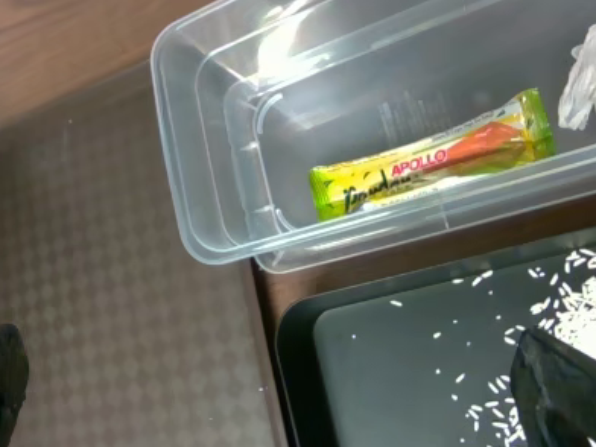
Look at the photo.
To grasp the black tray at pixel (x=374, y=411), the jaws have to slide right.
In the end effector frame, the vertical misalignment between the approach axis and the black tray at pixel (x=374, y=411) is 7 in down.
